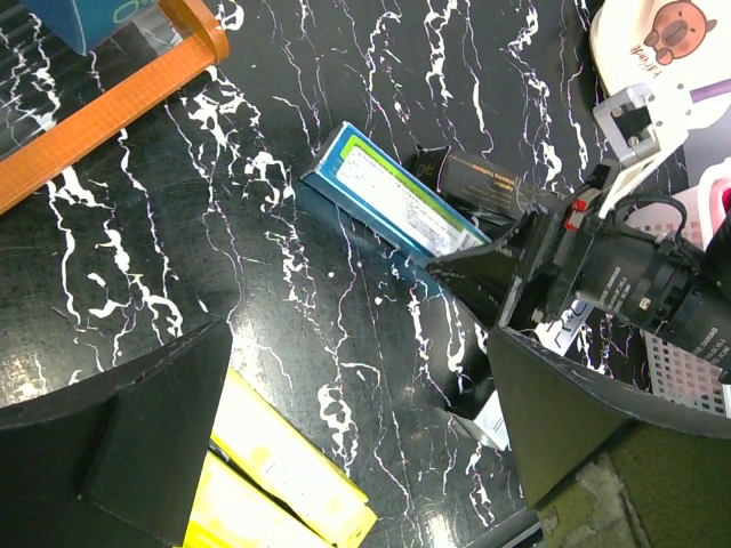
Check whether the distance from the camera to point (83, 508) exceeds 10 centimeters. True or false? False
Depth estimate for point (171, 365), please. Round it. Around 10 centimeters
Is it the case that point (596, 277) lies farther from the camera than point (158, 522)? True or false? True
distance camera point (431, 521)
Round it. Around 41 centimeters
